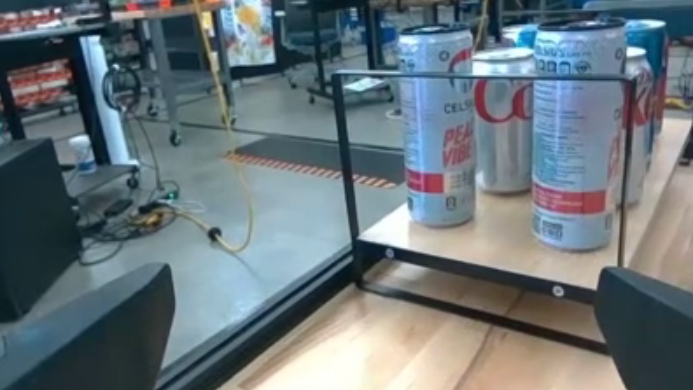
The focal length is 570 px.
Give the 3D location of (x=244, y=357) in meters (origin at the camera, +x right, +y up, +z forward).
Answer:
(-0.071, -0.113, 0.393)

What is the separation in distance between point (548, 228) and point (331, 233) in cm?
182.8

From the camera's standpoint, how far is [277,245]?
2.155m

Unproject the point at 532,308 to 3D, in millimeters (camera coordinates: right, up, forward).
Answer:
(137, -84, 419)

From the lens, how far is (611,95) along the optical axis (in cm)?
37.1

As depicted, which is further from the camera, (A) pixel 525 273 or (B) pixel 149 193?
(B) pixel 149 193

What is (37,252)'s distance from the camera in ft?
6.362

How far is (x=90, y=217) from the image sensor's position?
252.3cm

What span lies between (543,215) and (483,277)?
64 mm

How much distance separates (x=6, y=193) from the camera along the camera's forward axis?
178.1cm

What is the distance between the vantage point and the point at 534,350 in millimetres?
375

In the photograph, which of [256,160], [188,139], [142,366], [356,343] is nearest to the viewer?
[142,366]

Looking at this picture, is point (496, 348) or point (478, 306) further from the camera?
point (478, 306)

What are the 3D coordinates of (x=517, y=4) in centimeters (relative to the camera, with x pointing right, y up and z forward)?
(123.8, 138.6, 411.7)

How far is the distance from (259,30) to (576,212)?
15.544 ft

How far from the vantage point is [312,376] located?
37.2cm

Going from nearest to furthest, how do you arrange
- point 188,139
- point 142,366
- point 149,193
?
point 142,366 → point 149,193 → point 188,139

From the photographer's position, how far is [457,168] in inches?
17.75

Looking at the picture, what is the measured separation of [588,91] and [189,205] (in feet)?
7.959

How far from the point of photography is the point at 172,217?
8.209ft

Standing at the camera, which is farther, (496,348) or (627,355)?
(496,348)

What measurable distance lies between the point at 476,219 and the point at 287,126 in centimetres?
333.9
